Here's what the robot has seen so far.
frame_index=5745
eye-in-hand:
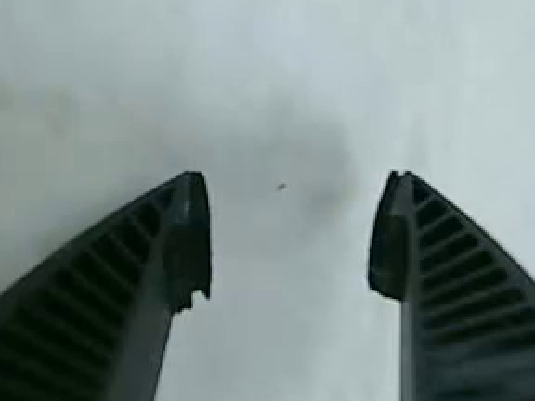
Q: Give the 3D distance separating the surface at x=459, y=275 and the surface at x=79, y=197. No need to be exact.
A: 58 millimetres
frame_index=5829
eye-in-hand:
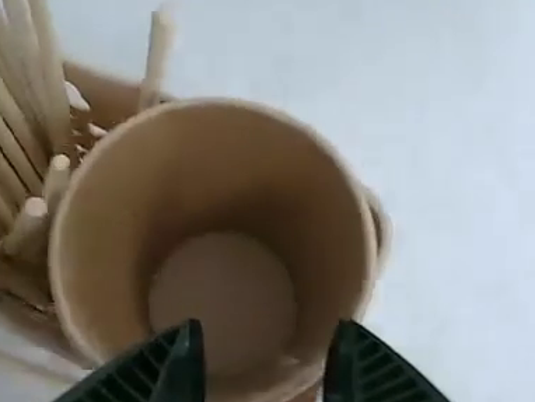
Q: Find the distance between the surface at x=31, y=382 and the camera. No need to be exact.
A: It's roughly 291 millimetres from the lens.
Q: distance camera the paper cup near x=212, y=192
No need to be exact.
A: I'd estimate 195 millimetres.
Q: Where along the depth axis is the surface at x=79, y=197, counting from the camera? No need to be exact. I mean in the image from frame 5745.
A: Somewhere near 128 millimetres.
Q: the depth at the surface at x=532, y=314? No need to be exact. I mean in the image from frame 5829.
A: About 327 millimetres.
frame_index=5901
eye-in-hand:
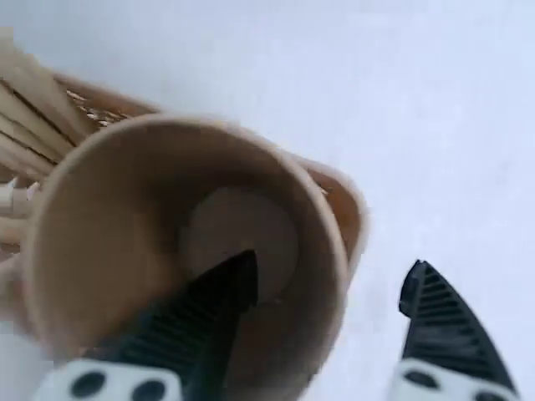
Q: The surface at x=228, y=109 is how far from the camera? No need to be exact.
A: I'd estimate 256 millimetres.
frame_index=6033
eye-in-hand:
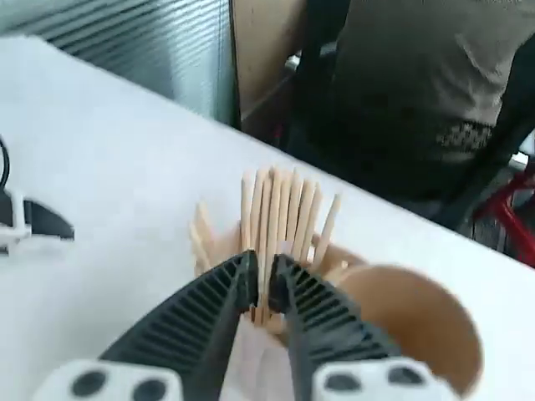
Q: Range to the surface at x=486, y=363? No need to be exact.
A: Estimated at 351 millimetres.
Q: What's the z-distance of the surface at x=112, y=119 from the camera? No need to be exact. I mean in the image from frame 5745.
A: Approximately 127 millimetres.
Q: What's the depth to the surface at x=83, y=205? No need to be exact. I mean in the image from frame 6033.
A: 396 millimetres, roughly.
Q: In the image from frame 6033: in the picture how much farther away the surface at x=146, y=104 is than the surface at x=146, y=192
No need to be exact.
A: Close to 93 millimetres.
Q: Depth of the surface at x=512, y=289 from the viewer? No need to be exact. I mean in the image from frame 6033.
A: Depth: 404 millimetres.
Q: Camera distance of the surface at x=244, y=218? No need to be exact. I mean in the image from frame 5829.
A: About 210 millimetres from the camera.
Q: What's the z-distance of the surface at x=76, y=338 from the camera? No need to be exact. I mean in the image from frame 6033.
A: The surface at x=76, y=338 sits about 316 millimetres away.
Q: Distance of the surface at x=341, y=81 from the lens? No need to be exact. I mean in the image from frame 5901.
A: That's 256 millimetres.
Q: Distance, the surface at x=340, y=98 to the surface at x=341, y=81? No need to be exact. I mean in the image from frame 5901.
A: I'd say 12 millimetres.
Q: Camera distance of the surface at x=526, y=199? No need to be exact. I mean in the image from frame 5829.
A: 343 millimetres, roughly.
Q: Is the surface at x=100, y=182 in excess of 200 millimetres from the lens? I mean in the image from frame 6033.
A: yes
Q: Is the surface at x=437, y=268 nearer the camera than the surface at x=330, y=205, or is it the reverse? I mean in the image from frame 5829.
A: Closer: the surface at x=330, y=205
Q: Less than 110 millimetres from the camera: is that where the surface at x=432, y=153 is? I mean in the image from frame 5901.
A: no
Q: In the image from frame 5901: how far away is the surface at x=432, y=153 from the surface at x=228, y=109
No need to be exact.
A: I'd say 143 millimetres.
